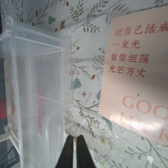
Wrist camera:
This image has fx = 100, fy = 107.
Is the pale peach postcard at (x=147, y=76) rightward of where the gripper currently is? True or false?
True.
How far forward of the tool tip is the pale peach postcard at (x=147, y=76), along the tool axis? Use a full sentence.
Counting only the direction the gripper points, the pale peach postcard at (x=147, y=76) is ahead of the jaw tips by 2.1 in.
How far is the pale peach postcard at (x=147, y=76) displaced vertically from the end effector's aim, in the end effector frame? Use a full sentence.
In the wrist camera image, the vertical offset of the pale peach postcard at (x=147, y=76) from the gripper's pointing line is 1.6 in up.
